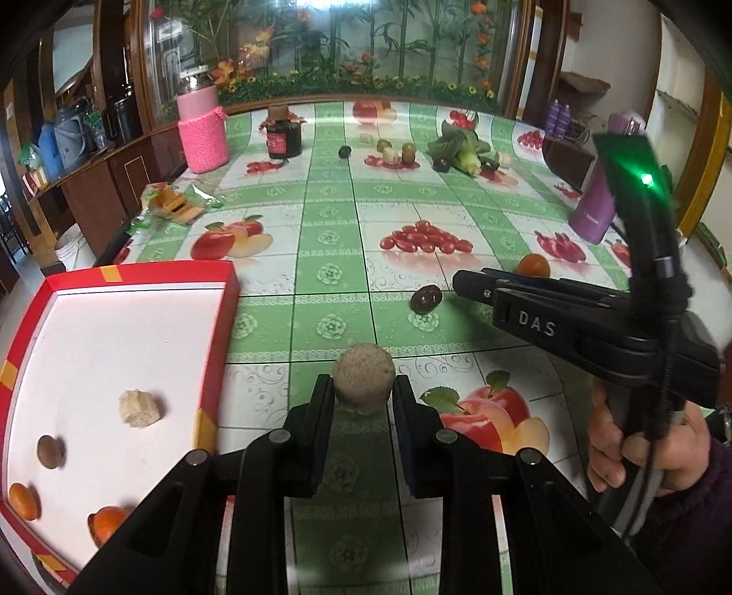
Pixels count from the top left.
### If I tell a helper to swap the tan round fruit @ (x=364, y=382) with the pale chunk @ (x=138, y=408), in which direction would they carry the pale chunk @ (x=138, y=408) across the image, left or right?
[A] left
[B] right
[B] right

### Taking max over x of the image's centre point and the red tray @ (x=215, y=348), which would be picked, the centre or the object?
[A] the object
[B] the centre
[B] the centre

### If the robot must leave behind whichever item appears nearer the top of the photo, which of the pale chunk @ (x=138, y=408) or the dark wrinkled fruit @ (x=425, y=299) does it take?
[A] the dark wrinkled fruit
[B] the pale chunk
[B] the pale chunk

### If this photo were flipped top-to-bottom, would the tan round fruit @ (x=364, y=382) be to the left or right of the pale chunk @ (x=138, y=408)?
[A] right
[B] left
[A] right

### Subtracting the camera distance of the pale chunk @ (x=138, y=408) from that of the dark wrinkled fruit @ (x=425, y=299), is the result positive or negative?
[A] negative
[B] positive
[B] positive

